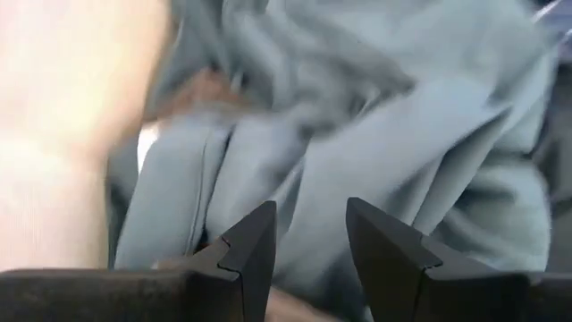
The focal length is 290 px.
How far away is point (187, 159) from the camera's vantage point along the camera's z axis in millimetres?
164

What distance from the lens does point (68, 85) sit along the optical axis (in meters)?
0.175

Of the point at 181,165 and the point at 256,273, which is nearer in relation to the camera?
the point at 256,273

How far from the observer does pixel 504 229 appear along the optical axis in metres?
0.154

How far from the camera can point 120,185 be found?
0.198 meters

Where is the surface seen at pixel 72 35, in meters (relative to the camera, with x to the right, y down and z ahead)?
(-0.128, -0.076, 0.170)

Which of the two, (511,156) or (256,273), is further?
(511,156)

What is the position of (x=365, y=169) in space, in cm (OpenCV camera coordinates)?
(3.6, 0.3, 13.4)

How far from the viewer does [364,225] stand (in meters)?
0.087

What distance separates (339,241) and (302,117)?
74 millimetres

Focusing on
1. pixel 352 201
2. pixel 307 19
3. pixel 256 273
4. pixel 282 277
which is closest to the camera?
pixel 256 273

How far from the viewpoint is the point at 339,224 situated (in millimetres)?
136

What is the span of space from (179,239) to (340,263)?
95 mm

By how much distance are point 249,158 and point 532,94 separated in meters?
0.168

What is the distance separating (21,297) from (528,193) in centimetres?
20.3

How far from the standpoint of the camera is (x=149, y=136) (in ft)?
0.647

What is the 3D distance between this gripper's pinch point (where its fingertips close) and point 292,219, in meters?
0.029

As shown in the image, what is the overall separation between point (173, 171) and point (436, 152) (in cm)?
13.8

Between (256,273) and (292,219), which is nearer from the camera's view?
(256,273)

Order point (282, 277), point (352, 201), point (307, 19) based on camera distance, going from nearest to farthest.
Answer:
point (352, 201), point (282, 277), point (307, 19)

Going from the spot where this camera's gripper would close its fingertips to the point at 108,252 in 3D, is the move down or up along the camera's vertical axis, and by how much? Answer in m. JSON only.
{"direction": "down", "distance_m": 0.042}

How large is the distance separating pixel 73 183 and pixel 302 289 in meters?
0.157

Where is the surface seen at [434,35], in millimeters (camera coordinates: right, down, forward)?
(87, -77, 171)

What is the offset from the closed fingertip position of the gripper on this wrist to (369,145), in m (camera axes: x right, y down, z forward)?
(0.028, -0.028, 0.027)

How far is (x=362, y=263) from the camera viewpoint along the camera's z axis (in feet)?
0.297

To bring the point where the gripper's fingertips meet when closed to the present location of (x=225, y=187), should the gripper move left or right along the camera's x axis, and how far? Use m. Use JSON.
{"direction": "left", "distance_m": 0.043}

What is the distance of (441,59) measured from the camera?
6.84 inches
